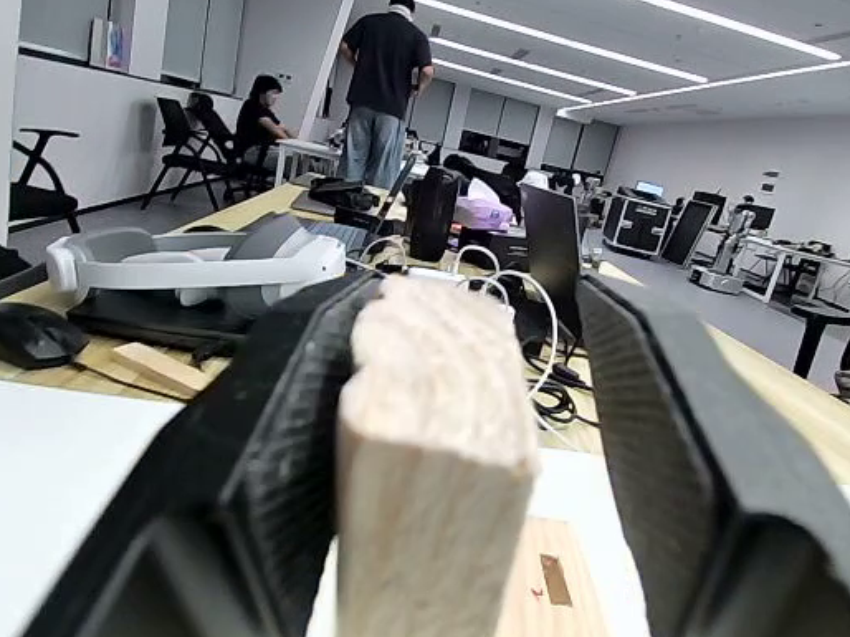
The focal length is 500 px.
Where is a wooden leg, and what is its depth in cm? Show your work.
Location: (437, 474)
Edges: (336, 466), (538, 468)
Size in pixels = √((538 − 336)² + (468 − 466)²) = 202 px
Real size ≈ 2.5 cm
Distance from the camera = focal length × real size ÷ size in pixels = 500 × 2.5 ÷ 202 = 6.2 cm
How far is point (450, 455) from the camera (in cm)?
6.1
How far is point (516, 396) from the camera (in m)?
0.071
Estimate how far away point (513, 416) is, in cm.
6.8
